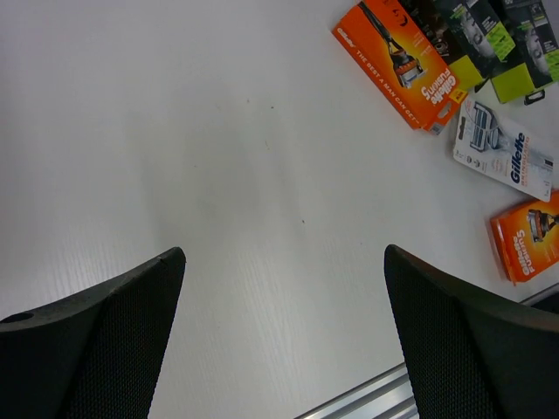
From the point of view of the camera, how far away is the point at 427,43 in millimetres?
468

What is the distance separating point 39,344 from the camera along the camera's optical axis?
0.063m

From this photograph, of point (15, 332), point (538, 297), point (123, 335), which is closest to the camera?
point (15, 332)

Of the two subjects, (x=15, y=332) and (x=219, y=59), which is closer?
(x=15, y=332)

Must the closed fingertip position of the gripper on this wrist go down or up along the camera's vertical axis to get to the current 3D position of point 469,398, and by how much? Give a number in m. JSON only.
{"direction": "down", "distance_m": 0.026}

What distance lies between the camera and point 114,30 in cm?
34.5

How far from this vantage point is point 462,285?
9.7 centimetres

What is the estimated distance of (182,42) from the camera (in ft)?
1.213

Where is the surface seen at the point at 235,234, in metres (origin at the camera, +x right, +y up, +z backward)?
(-0.053, -0.025, -0.369)

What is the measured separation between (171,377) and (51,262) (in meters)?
0.156

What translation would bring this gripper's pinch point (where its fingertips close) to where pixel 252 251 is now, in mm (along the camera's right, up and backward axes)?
(-33, -26, -225)

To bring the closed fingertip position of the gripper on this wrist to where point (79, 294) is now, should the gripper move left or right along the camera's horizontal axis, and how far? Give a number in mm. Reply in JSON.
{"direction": "left", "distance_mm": 55}

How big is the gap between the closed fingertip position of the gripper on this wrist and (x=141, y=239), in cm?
23.2

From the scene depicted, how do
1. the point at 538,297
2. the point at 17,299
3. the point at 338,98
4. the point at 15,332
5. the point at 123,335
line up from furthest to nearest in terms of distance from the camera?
the point at 538,297 > the point at 338,98 > the point at 17,299 > the point at 123,335 > the point at 15,332

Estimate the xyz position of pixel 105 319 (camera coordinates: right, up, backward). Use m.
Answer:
(-0.045, -0.027, -0.085)

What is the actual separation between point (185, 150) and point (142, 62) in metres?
0.101

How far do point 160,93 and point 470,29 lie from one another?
0.416 meters

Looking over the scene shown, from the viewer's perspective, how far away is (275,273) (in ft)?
1.250

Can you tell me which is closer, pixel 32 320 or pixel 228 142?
pixel 32 320

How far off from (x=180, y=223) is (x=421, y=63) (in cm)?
37.9

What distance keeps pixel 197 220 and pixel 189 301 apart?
0.272ft

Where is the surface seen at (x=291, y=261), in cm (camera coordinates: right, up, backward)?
(0.8, -5.7, -38.9)

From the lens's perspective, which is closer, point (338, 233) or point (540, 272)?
point (338, 233)

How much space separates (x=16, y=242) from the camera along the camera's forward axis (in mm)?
297

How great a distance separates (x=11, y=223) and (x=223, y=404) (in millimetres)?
262

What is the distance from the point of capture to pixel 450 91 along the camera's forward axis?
47.7 centimetres

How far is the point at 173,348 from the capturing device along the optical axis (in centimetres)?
33.5
